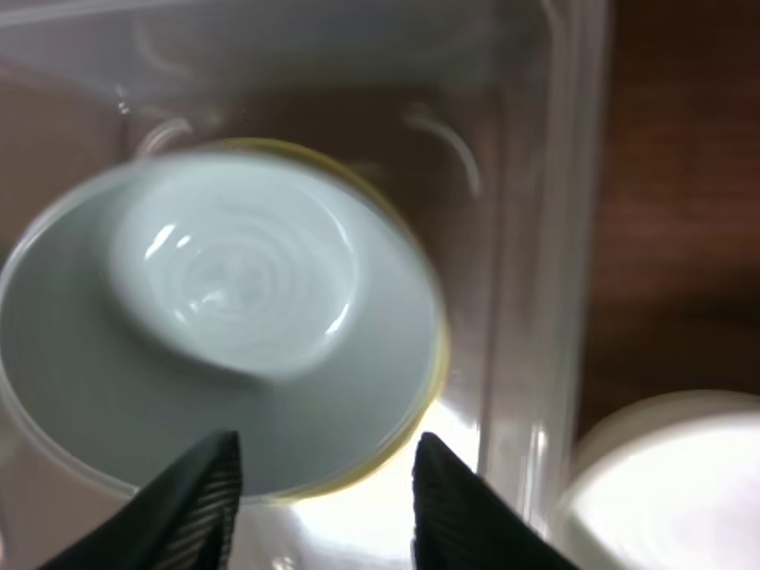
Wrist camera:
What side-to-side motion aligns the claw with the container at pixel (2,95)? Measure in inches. About 4 inches left.
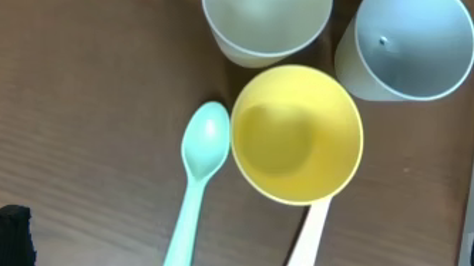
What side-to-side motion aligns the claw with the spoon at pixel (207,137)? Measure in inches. About 1 inch left.
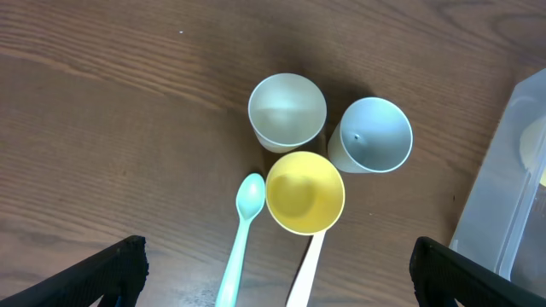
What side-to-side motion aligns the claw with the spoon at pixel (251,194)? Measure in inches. About 1 inch left.
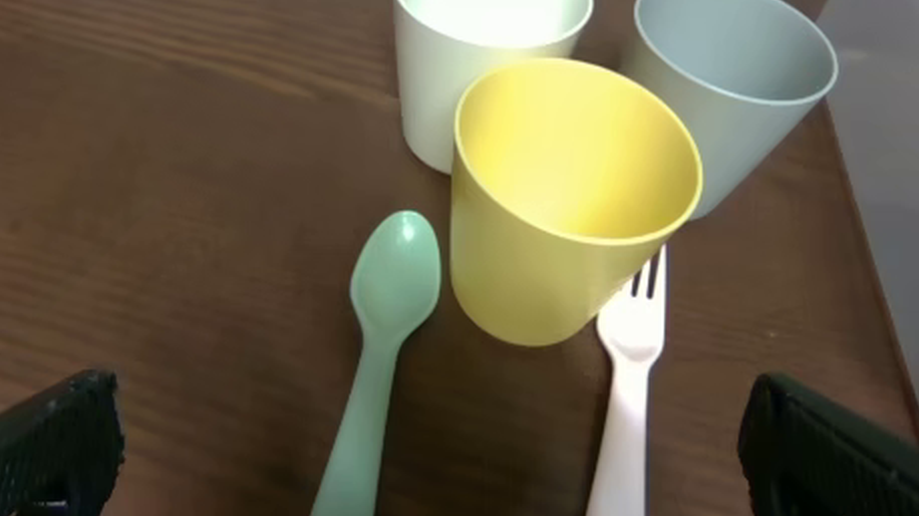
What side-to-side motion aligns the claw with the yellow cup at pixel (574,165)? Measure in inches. About 2 inches right.
